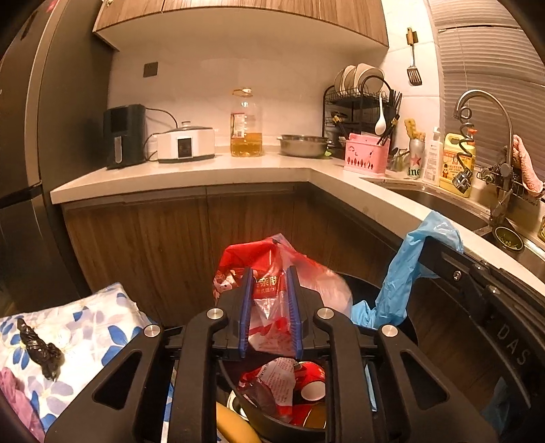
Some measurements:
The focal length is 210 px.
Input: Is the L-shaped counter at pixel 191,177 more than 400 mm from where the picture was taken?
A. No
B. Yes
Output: B.
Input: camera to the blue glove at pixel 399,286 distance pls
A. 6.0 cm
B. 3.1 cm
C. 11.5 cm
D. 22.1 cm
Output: C.
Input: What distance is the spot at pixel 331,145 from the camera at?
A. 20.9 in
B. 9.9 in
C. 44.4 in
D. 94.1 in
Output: C.
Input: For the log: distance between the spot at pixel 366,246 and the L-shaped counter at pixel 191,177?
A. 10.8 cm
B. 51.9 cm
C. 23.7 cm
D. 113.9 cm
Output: B.
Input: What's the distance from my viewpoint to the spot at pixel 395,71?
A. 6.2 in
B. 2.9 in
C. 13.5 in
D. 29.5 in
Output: D.
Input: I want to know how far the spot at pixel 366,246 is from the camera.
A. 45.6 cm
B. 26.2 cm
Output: A.
